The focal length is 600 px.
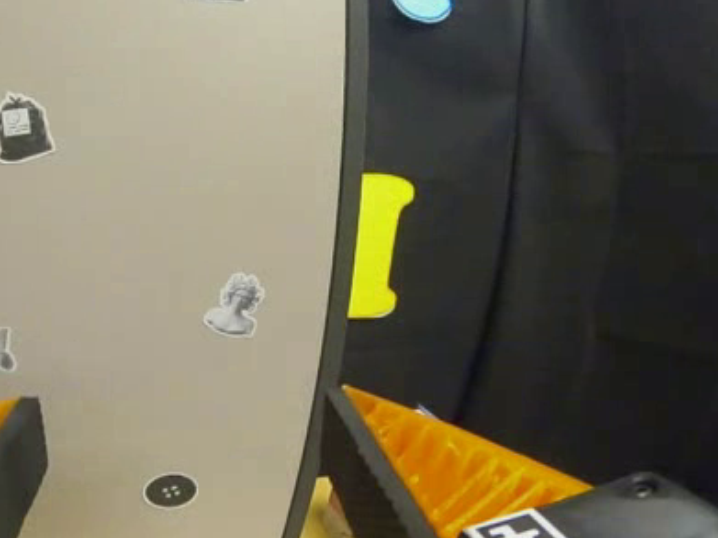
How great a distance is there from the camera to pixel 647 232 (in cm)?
96.6

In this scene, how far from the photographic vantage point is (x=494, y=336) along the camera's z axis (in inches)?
50.44

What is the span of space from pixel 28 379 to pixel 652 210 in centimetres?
97.0

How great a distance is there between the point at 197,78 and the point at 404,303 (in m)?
0.902

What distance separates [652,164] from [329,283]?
2.555 feet

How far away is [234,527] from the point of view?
0.461m

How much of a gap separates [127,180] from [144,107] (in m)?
0.056

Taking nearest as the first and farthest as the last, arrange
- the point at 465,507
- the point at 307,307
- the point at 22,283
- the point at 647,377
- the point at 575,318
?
the point at 465,507
the point at 22,283
the point at 307,307
the point at 647,377
the point at 575,318

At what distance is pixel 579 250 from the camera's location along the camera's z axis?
1.104 m

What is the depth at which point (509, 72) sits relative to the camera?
46.99 inches

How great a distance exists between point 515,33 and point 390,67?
1.129 feet

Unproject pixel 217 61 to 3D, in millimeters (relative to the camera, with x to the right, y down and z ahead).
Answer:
(-91, -156, 359)

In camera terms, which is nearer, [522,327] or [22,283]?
[22,283]

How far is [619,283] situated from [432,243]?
39.3cm

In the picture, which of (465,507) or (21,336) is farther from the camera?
(21,336)

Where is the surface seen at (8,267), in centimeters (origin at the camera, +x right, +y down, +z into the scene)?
(-22.7, 0.8, 34.0)

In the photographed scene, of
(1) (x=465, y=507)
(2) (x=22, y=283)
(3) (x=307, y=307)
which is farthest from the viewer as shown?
(3) (x=307, y=307)

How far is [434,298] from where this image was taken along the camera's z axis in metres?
1.235

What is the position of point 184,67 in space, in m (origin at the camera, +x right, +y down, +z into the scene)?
(-0.112, -0.150, 0.351)

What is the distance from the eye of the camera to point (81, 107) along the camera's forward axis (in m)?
0.331

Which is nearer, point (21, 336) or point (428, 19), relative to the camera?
point (21, 336)

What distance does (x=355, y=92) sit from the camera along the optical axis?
0.400 meters

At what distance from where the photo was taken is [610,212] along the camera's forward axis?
1036 millimetres
